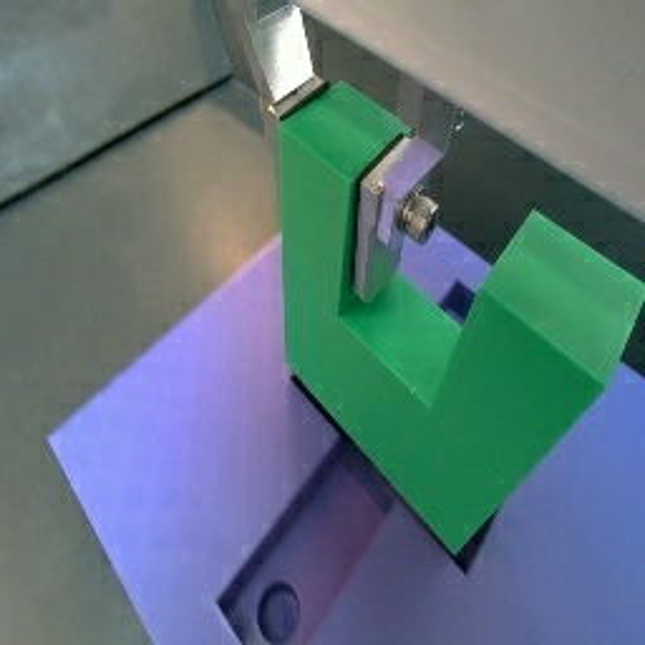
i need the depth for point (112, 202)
Around 346 millimeters.

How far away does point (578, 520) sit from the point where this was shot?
It's about 173 millimeters away.

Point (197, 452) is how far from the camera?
Maybe 183 millimeters.

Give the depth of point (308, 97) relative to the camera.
Maybe 126 millimeters.

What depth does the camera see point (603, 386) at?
Its depth is about 81 millimeters.

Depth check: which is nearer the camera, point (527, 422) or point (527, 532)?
That would be point (527, 422).

